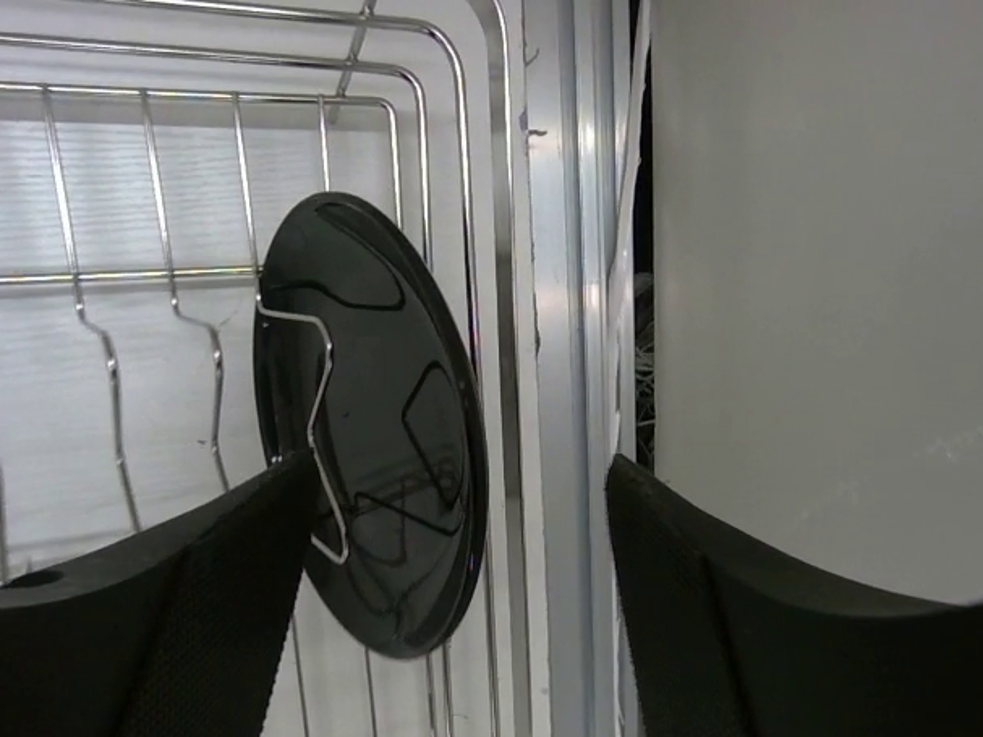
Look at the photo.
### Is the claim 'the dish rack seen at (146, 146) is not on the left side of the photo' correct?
no

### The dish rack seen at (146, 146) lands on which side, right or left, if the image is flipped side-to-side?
right

